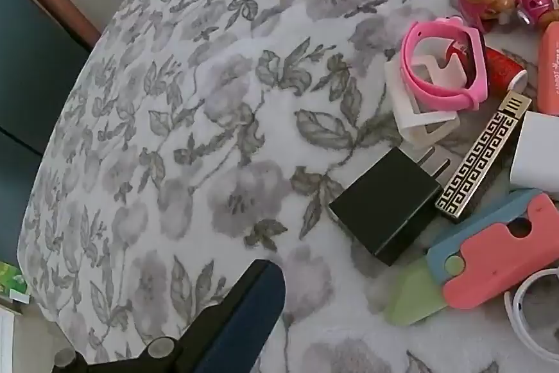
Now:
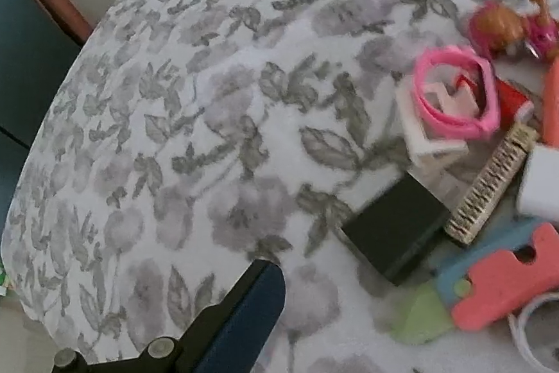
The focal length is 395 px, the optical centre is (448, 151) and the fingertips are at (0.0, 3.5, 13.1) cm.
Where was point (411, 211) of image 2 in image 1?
[402, 187]
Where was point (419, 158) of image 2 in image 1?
[409, 132]
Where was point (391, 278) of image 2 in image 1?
[381, 257]
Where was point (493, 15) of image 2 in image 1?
out of view
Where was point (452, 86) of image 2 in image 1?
[443, 59]
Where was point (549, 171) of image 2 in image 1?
[542, 138]
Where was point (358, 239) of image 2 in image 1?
[347, 217]
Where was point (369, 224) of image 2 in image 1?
[359, 201]
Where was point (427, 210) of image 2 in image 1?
[418, 186]
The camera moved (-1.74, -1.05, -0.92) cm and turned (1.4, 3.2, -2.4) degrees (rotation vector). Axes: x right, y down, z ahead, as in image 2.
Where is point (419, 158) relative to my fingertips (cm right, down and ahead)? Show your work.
Same point in image 1: (409, 132)
Lens distortion: small
Corrected for the turn = (409, 132) rotated by (-1.4, -3.2, 2.4) degrees = (387, 139)
Parallax in x = 387 − 419 = -32 px
Pixels from centre = 387 − 448 = -61 px
Depth = (focal length × move right − pixels from centre × move ahead) / parallax = (395 × (-1.74) − (-61) × (-0.92)) / (-32) = (-687.3 − 56.12) / (-32) = -743.42 / (-32) = 23.2 cm
Right of the camera = (x − centre x) × depth / focal length = (419 − 448) × 23.2 / 395 = -1.7 cm
Down from the camera = (y − centre y) × depth / focal length = (158 − 151) × 23.2 / 395 = 0.4 cm
From the fingertips = (right, down, depth) − fingertips = (-1.7, 0.4, 23.2) − (0.0, 3.5, 13.1) = (-1.7, -3.1, 10.1) cm
Would closing now pinch that exact spot? no
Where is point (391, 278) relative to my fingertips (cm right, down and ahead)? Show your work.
Same point in image 1: (381, 257)
Lens distortion: small
Corrected for the turn = (381, 257) rotated by (-1.4, -3.2, 2.4) degrees = (353, 265)
Parallax in x = 353 − 391 = -38 px
Pixels from centre = 353 − 448 = -95 px
Depth = (focal length × move right − pixels from centre × move ahead) / parallax = (395 × (-1.74) − (-95) × (-0.92)) / (-38) = (-687.3 − 87.4) / (-38) = -774.7 / (-38) = 20.4 cm
Right of the camera ≈ -3.1 cm
Down from the camera ≈ 6.9 cm
From the fingertips = (right, down, depth) − fingertips = (-3.1, 6.9, 20.4) − (0.0, 3.5, 13.1) = (-3.1, 3.4, 7.3) cm
Would closing now pinch that exact spot? no
